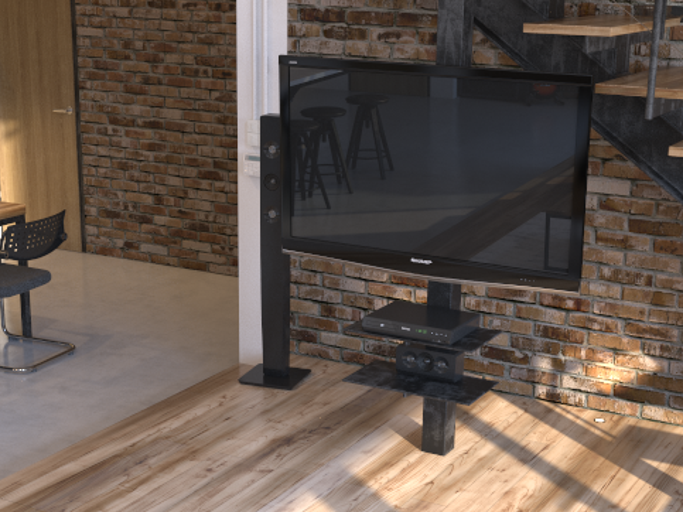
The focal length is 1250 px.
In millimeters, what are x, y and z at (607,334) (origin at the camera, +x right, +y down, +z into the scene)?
(1128, 334, 5301)

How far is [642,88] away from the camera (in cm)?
413

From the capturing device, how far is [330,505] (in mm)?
4412

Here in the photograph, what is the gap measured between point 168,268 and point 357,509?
4423mm

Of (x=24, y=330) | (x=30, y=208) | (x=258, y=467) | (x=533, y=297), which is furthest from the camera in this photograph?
(x=30, y=208)

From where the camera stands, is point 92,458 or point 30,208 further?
point 30,208

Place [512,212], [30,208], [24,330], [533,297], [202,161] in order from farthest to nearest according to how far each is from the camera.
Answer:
1. [30,208]
2. [202,161]
3. [24,330]
4. [533,297]
5. [512,212]

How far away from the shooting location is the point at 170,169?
843 centimetres

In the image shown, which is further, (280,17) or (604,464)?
(280,17)

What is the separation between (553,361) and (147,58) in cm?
403

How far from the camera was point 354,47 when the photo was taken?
562 cm

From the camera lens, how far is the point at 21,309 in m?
6.90

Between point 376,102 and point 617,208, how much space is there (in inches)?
49.0

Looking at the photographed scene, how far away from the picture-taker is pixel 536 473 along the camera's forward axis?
473 cm

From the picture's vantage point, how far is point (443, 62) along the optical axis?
4550mm

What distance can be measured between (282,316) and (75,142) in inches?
144

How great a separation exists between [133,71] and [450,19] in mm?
4299

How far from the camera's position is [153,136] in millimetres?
8440

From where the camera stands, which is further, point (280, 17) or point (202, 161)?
point (202, 161)

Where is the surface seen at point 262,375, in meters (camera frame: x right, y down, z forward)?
(-0.36, 0.55, 5.73)

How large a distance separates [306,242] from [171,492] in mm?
1074

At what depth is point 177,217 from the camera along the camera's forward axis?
8480 mm

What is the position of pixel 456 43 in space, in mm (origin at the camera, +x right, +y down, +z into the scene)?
(408, -755, 4513)
